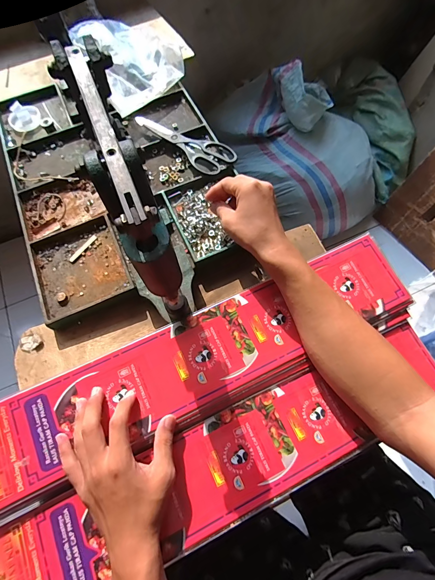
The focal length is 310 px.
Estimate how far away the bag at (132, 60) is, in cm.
61.3
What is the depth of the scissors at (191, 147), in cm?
53.5
